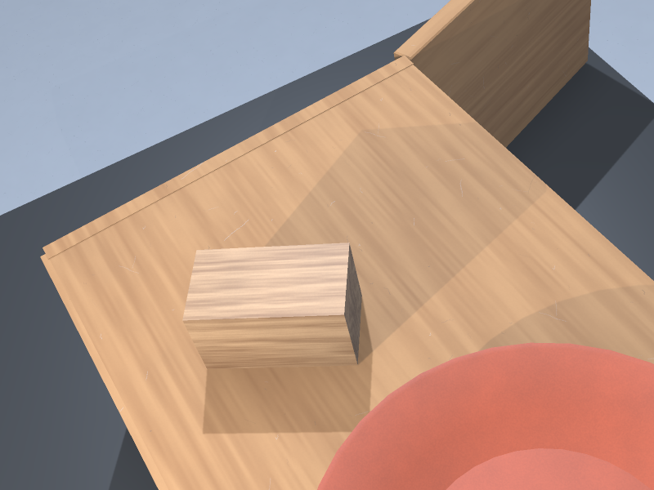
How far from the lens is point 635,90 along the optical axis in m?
0.786

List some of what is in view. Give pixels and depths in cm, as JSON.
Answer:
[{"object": "block", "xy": [275, 306], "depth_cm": 44.0}]

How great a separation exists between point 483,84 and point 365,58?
20.4 centimetres

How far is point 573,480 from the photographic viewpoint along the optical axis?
0.405m

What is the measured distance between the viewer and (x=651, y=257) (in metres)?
0.679

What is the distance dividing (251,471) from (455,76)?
0.332 meters

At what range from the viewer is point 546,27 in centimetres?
72.5

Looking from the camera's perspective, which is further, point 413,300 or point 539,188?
point 539,188

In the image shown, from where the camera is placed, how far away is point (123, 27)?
93.71 inches

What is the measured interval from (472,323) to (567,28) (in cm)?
37.6

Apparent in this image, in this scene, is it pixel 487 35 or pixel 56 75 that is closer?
pixel 487 35

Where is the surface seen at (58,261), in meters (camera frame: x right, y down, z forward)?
(-0.153, 0.010, 0.541)

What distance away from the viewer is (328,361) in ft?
1.520

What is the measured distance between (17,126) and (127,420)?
6.181 feet

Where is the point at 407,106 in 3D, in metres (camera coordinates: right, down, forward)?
(0.049, -0.084, 0.573)

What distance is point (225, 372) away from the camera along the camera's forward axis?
474 mm

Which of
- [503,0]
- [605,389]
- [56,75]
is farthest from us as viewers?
[56,75]

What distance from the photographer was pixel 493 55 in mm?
680
